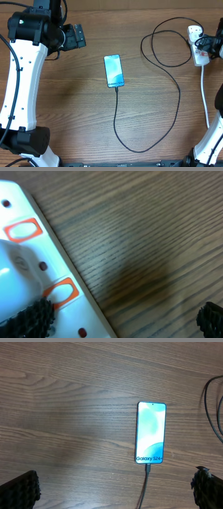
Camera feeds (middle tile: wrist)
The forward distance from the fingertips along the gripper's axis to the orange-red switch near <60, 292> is 1.2 centimetres.
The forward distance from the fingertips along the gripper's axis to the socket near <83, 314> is 0.6 centimetres.
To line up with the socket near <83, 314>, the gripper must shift left.
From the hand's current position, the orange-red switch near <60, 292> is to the left.
